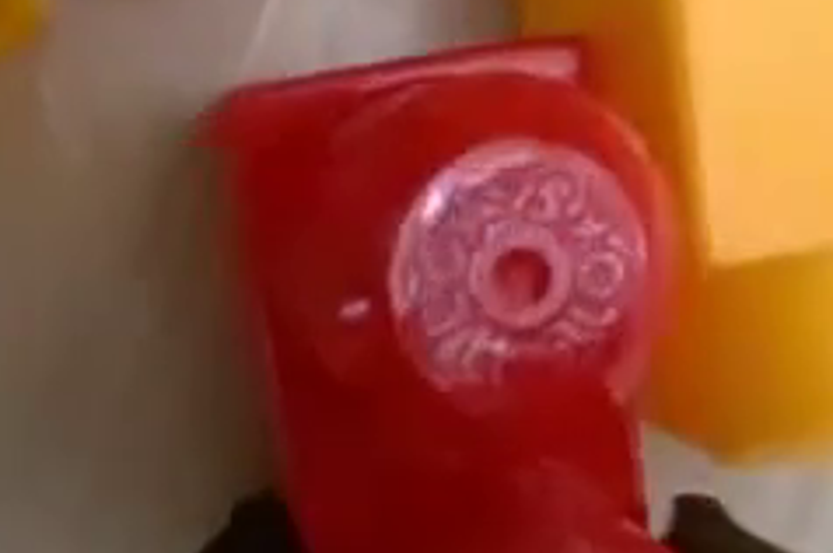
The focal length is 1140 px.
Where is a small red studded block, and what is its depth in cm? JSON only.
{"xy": [474, 386], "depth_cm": 7.7}
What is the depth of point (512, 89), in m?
0.076
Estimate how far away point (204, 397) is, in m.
0.106
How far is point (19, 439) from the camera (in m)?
0.102
